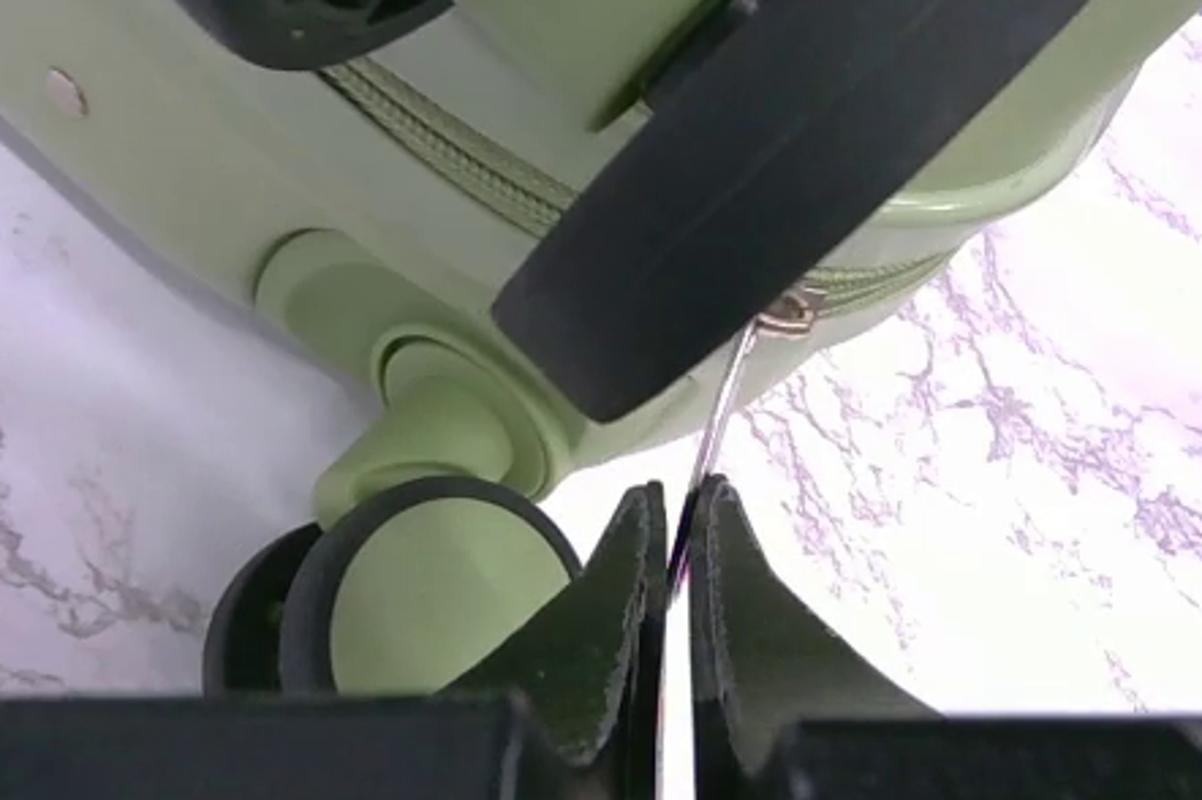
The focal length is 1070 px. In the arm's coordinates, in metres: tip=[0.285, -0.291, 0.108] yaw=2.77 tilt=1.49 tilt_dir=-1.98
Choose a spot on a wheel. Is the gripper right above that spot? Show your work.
Wheel: at (439, 567)
Where the gripper would land: (484, 708)
Offset right in the picture ≈ -0.024 m
Offset up in the picture ≈ 0.004 m
Picture right, in the arm's axes = (cos(yaw), sin(yaw)) = (cos(2.77), sin(2.77)) = (-0.932, 0.363)
Picture up, in the arm's axes = (-sin(yaw), cos(yaw)) = (-0.363, -0.932)
Move = offset right × picture right + offset up × picture up = -0.024 × (-0.932, 0.363) + 0.004 × (-0.363, -0.932) = (0.021, -0.012) m
Target = tip + move = (0.285, -0.291) + (0.021, -0.012) = (0.306, -0.303) m
Distance to move = √(0.021² + (-0.012)²) = 0.024 m
Lined up (within 0.02 m)? 0.024 ≥ 0.02, so no
